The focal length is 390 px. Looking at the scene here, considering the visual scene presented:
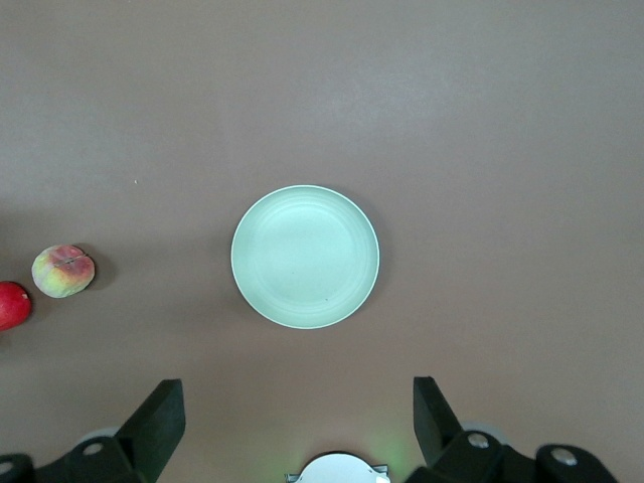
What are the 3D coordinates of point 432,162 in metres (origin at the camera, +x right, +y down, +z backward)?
(0.161, -0.121, -0.581)

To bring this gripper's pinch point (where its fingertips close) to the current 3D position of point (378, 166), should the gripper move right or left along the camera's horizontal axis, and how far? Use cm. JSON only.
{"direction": "right", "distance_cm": 9.2}

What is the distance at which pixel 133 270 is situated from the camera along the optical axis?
62.3 cm

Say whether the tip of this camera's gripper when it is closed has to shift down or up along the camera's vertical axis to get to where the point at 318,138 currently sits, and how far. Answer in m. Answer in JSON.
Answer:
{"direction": "up", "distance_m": 0.215}

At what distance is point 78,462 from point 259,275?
512 millimetres

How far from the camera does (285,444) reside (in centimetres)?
69.0

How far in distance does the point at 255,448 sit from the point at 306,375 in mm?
173

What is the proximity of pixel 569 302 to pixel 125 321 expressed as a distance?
72.8 centimetres

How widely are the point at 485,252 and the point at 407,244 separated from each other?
0.125m

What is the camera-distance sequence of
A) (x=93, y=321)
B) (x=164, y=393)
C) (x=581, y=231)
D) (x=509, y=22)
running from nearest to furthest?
(x=164, y=393), (x=509, y=22), (x=581, y=231), (x=93, y=321)

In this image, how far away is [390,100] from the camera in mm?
563

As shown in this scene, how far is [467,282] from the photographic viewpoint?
62.1 cm

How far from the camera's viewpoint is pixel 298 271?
0.610 metres

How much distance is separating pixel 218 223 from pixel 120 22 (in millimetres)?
314

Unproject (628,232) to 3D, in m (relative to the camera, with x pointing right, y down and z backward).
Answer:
(0.473, -0.016, -0.600)

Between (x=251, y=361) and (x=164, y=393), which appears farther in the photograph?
(x=251, y=361)

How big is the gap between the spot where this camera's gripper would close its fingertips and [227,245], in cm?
47.4

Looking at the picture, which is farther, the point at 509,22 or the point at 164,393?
the point at 509,22

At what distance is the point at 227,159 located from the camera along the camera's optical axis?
0.584 metres

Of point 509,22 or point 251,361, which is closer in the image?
point 509,22

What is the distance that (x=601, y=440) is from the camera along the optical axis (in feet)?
2.233

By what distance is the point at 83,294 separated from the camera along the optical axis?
0.633m

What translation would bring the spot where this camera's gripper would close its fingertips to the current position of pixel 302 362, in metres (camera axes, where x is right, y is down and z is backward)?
(-0.027, 0.142, -0.491)

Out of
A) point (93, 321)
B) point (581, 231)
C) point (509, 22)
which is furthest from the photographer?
point (93, 321)

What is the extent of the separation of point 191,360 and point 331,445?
0.289m

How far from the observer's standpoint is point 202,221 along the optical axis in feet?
1.985

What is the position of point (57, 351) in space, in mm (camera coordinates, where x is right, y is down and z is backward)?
(-453, 185, -655)
